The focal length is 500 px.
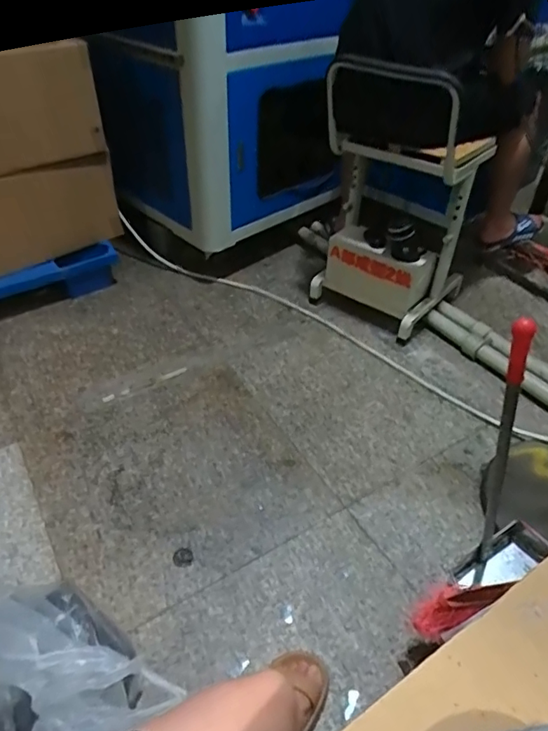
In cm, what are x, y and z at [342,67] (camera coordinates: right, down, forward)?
(15.7, -68.0, 115.2)

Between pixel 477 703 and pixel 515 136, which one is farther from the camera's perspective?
pixel 515 136

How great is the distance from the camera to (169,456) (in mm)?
1289

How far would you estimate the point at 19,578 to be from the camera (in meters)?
1.052

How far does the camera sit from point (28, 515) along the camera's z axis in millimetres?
1154

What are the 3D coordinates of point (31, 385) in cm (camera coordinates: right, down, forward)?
(-68.6, 5.7, 142.7)

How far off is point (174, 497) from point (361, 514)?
43.9 centimetres

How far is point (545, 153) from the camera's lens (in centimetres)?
188.3

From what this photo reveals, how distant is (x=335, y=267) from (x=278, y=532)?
34.65 inches

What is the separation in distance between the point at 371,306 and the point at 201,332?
0.557m

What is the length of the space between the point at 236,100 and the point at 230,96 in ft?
0.099

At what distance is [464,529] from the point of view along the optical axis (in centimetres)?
114.6

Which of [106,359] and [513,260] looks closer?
[106,359]

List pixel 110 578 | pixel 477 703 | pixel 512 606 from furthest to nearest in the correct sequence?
pixel 110 578 > pixel 512 606 > pixel 477 703

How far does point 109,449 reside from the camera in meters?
1.315

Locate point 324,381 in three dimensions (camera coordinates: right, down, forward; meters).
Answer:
(0.149, 0.048, 1.484)

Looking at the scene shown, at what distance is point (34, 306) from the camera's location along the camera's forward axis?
5.567 ft

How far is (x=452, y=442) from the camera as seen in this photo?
1.343 meters

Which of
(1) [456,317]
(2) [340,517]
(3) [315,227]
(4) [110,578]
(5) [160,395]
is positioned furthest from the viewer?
(3) [315,227]

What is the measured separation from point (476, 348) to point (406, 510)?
622mm

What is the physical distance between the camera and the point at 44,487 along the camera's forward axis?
122.3cm

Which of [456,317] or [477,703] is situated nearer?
[477,703]

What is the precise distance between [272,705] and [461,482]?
0.891 m
